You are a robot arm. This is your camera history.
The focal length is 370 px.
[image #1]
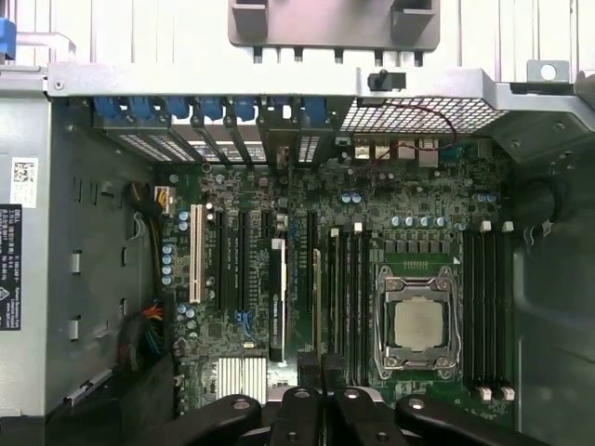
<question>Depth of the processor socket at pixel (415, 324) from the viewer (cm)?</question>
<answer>32.7</answer>
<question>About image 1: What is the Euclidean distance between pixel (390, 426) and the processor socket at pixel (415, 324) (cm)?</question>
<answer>25.5</answer>
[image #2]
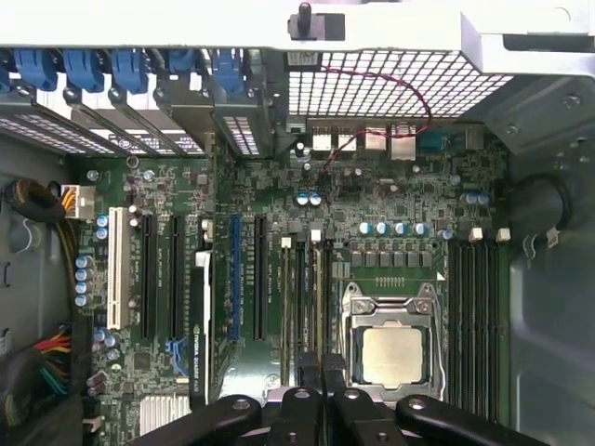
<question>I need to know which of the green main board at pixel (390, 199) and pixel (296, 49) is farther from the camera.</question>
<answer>green main board at pixel (390, 199)</answer>
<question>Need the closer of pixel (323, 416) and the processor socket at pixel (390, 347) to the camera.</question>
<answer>pixel (323, 416)</answer>
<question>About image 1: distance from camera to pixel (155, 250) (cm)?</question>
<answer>32.6</answer>
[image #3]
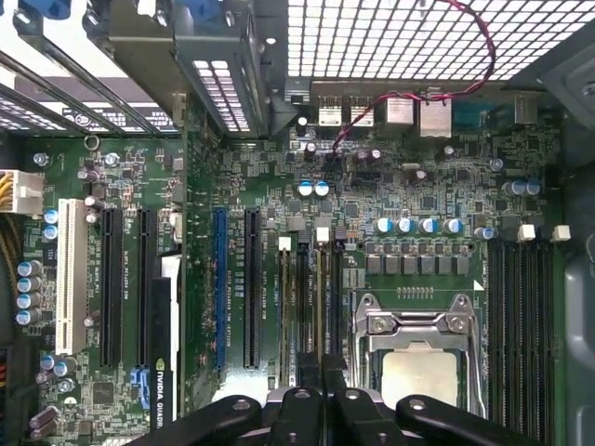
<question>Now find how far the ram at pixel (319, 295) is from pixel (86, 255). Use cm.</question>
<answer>13.6</answer>
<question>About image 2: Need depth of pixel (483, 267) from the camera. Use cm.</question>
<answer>27.2</answer>
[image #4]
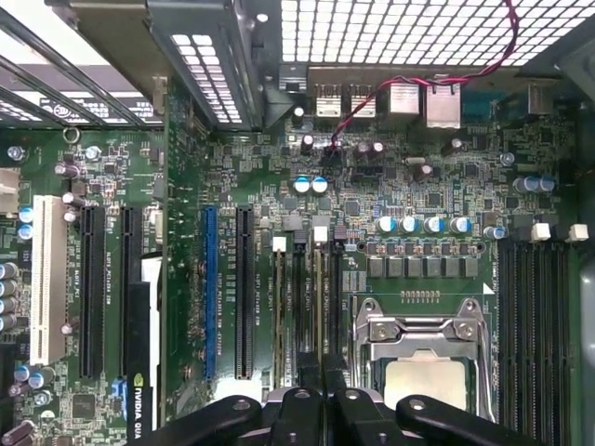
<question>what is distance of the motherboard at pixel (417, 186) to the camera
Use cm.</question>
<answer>20.4</answer>
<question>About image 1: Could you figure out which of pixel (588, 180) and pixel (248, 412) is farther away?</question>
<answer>pixel (588, 180)</answer>
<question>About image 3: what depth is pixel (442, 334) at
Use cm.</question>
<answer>21.1</answer>
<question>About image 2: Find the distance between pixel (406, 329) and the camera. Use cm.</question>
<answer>26.6</answer>
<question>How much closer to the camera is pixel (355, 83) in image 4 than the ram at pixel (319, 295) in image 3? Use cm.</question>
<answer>3.2</answer>
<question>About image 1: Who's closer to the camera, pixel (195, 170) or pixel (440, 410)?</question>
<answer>pixel (440, 410)</answer>
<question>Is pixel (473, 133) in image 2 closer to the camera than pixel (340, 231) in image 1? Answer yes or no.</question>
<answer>yes</answer>
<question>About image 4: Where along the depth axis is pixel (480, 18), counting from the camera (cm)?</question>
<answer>13.0</answer>
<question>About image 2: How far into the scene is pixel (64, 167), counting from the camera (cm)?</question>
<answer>26.2</answer>
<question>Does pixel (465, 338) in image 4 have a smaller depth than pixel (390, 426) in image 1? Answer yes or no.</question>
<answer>no</answer>
